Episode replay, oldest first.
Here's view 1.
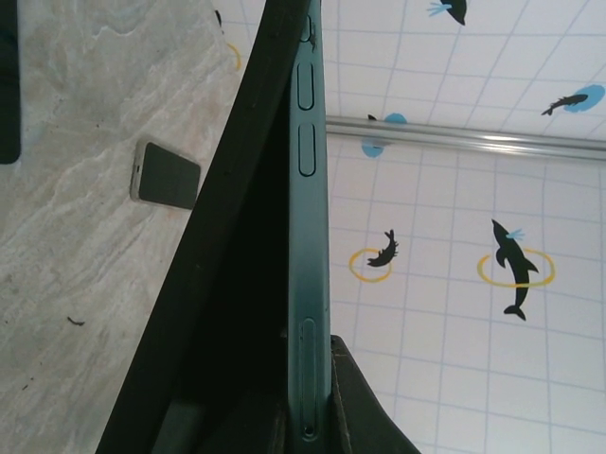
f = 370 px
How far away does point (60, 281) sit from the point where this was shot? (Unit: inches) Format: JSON {"value_in": 13.4}
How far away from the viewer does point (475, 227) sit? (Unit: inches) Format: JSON {"value_in": 28.3}
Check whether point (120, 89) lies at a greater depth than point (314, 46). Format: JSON {"value": true}
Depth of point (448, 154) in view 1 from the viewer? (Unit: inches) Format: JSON {"value_in": 30.4}
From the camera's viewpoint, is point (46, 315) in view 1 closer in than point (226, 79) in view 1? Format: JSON {"value": true}
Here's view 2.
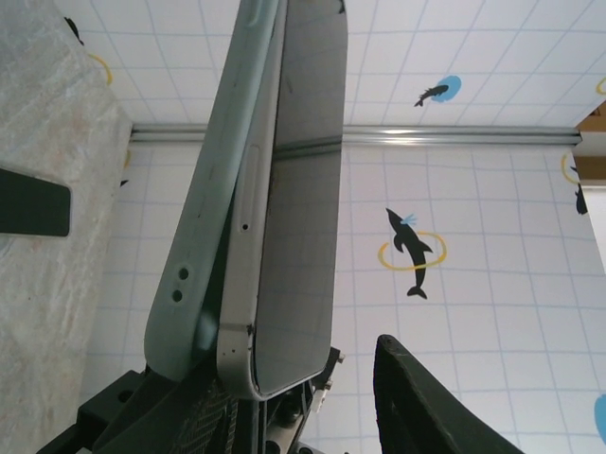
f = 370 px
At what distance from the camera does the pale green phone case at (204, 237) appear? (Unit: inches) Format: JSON {"value_in": 3.0}
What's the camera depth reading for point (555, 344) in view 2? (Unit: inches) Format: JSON {"value_in": 26.5}
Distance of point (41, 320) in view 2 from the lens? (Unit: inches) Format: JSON {"value_in": 18.6}
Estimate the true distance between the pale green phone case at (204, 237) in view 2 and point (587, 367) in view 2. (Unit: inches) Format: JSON {"value_in": 32.7}
